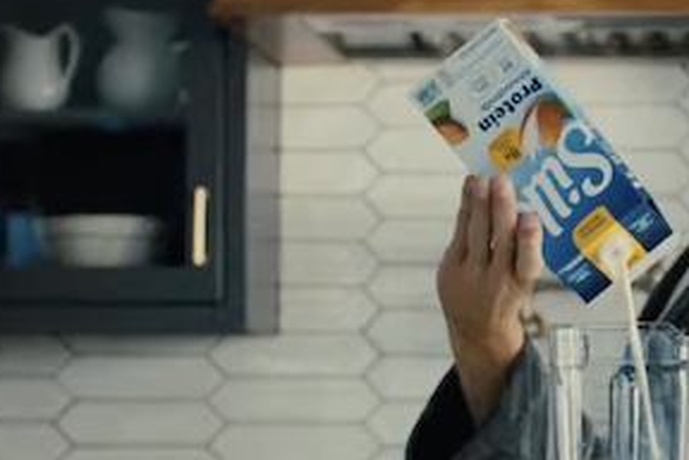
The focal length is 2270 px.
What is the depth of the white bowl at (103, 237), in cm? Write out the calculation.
Endpoints: (46, 241), (159, 241)
True size ~ 20.4 cm
Size in pixels = 159 - 46 = 113 px
Distance from the camera = focal length * true size / size in pixels = 2270 * 20.4 / 113 = 409.8 cm
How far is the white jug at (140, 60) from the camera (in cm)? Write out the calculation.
Endpoints: (140, 10), (140, 112)
True size ~ 18.6 cm
Size in pixels = 112 - 10 = 102 px
Distance from the camera = focal length * true size / size in pixels = 2270 * 18.6 / 102 = 413.9 cm
